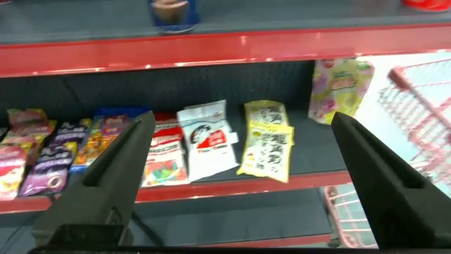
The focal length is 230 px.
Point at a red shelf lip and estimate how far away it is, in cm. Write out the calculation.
Location: (115, 55)
Edges: (224, 33), (226, 63)
Size in the image = √((226 - 224)² + (63 - 33)²) = 30 px
True size ≈ 3.9 cm
Depth = focal length · true size / size in the image = 230 · 3.9 / 30 = 29.9 cm
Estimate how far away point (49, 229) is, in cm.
6.3
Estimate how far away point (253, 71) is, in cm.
72.7
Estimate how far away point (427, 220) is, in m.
0.065
